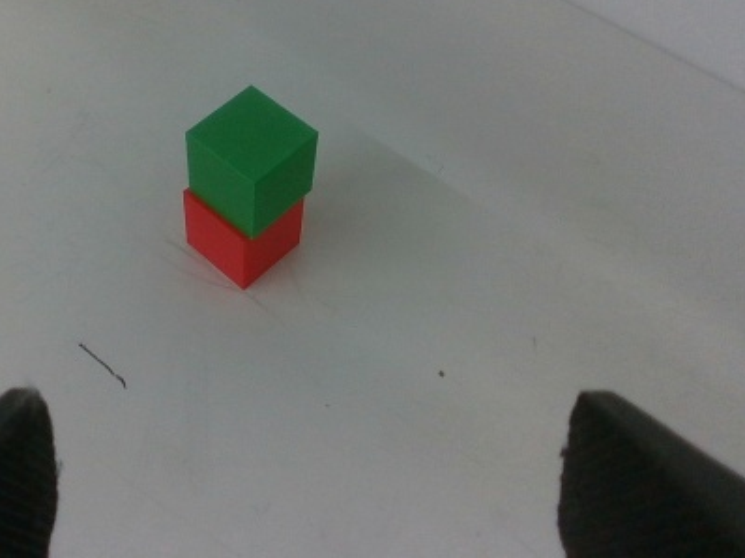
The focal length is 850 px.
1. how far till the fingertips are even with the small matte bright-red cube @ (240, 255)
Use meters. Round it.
0.35 m along the approach axis.
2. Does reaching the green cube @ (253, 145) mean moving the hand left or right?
Left, judging by the image.
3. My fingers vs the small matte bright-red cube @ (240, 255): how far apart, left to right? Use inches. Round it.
Looks like 1 in left.
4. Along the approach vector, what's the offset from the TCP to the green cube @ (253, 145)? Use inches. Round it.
13 in.
